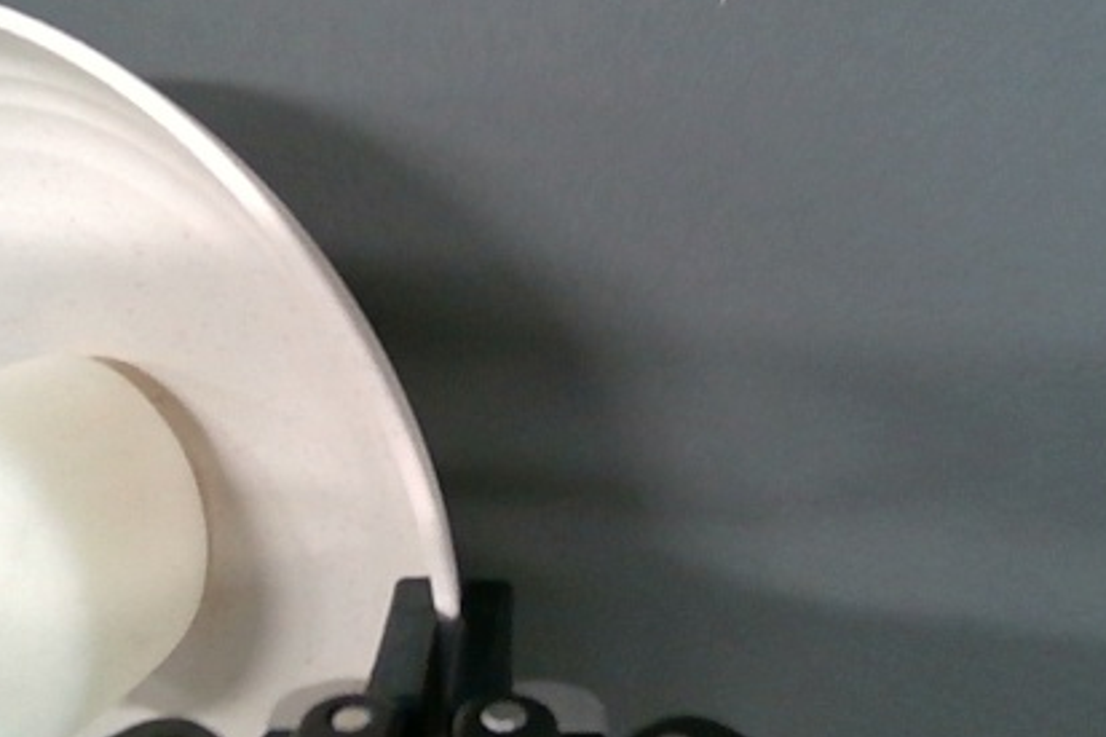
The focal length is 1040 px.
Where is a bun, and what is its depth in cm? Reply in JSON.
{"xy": [41, 553], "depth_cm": 15.7}
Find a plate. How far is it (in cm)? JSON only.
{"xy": [172, 231], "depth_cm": 17.6}
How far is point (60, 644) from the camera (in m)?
0.157
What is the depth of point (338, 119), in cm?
19.7
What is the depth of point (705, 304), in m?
0.188
